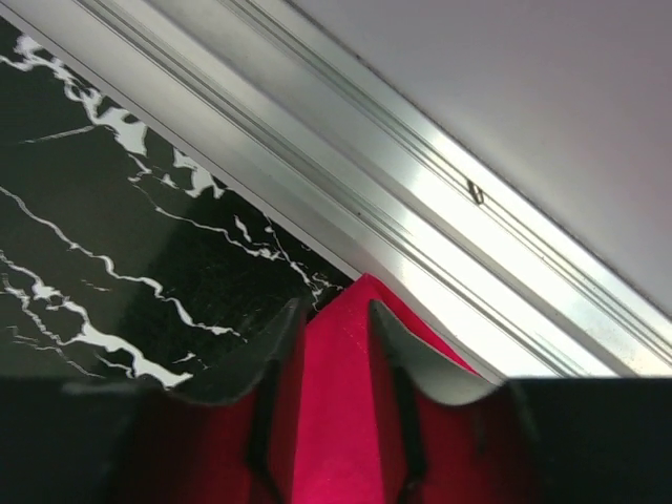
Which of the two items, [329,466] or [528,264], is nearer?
[329,466]

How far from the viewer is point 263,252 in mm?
179

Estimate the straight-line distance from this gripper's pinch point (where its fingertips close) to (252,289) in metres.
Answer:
0.05

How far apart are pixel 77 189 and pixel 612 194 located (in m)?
0.26

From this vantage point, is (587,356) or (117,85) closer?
(117,85)

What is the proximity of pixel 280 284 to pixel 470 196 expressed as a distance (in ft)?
0.36

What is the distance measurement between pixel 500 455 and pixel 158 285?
0.18 metres

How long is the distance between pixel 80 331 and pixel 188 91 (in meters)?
0.12

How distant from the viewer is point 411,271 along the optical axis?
0.605 ft

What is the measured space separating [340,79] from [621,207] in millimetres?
158

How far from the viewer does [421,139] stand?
20.7cm

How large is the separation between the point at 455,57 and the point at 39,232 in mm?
208

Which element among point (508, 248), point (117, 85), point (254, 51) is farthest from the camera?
point (508, 248)

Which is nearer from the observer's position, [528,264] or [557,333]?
[557,333]

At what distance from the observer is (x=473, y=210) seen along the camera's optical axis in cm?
21.5

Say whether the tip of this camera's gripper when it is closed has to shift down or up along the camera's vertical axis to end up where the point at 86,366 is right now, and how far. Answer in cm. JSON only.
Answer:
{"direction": "down", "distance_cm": 3.4}

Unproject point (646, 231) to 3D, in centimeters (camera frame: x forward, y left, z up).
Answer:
(21.2, -16.0, 1.3)

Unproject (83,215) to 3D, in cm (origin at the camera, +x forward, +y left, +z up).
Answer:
(17.9, 11.3, 1.8)

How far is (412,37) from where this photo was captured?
0.19m

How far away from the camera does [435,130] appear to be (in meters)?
0.21

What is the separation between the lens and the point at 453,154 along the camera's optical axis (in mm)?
209

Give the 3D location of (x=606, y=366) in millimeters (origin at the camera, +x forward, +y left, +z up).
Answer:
(205, -134, -56)

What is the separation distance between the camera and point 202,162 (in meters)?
0.17

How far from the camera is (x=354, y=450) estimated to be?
182 millimetres

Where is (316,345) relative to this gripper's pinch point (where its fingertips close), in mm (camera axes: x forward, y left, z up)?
(29, 8, -19)

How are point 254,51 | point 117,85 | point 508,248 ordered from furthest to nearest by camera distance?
point 508,248 > point 254,51 > point 117,85

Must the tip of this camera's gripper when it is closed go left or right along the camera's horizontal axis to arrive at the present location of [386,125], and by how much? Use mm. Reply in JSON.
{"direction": "right", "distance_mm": 25}
